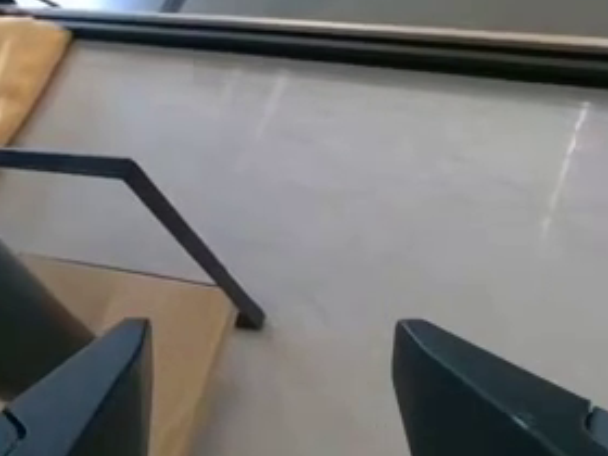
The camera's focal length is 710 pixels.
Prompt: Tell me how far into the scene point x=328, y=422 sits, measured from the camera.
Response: 41.6 centimetres

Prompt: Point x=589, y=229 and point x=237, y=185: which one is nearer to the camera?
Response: point x=589, y=229

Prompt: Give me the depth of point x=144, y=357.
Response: 9.2 centimetres

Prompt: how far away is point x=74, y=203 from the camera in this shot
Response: 57.1 centimetres

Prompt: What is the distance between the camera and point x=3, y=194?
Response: 60.3 centimetres

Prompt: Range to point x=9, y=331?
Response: 33.6 centimetres

